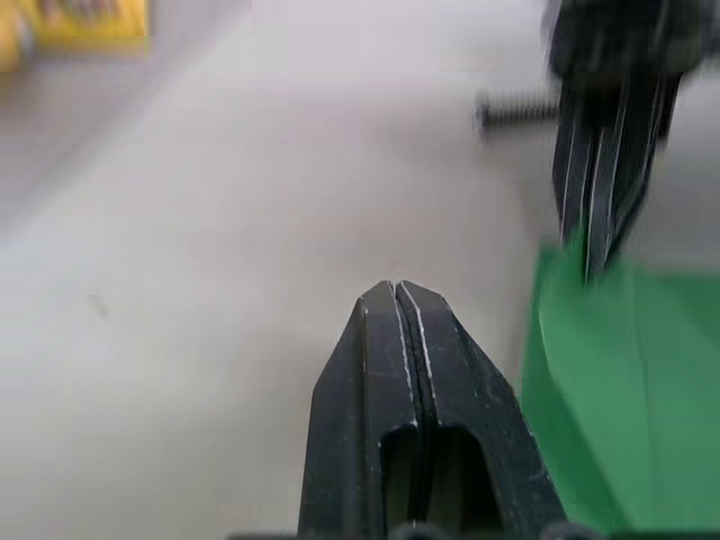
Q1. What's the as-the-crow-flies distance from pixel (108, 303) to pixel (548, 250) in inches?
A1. 6.7 inches.

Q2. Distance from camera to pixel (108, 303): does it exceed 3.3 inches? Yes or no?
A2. Yes.

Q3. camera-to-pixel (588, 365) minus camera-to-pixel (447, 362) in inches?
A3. 2.8 inches.

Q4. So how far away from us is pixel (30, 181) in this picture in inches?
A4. 8.6 inches.

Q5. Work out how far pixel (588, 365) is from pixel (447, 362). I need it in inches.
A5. 3.7 inches.

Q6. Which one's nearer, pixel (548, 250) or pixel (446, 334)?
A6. Pixel (446, 334).

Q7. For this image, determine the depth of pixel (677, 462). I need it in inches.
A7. 4.7 inches.

